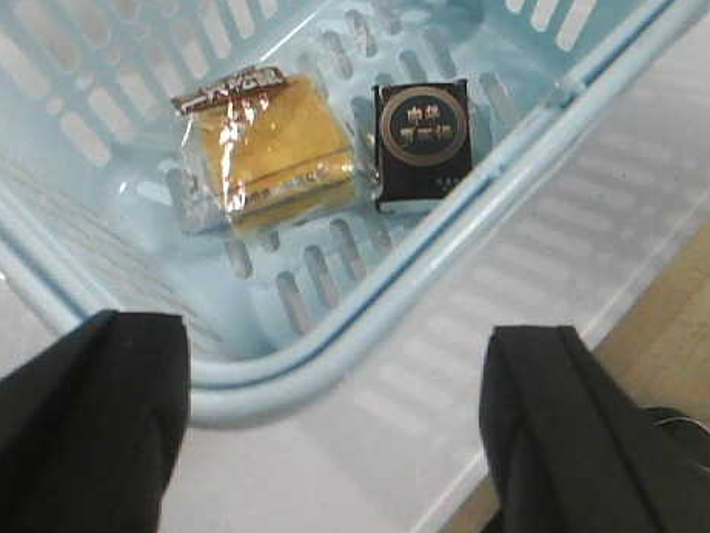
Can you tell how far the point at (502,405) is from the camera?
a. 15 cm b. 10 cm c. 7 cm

b

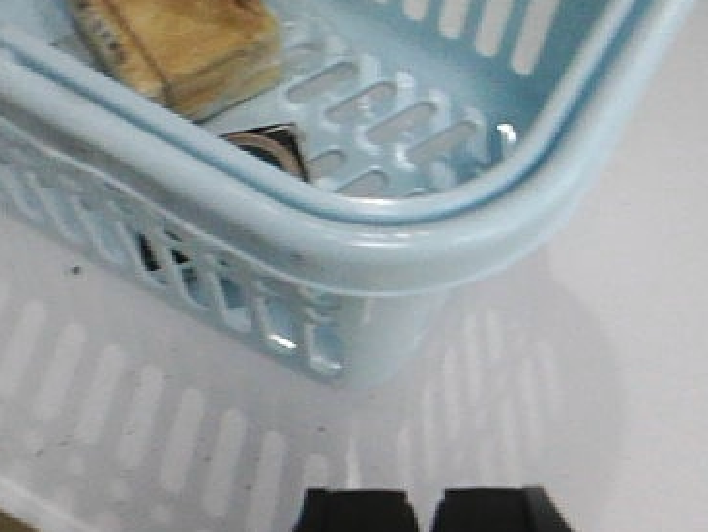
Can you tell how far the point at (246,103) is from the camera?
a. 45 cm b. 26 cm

a

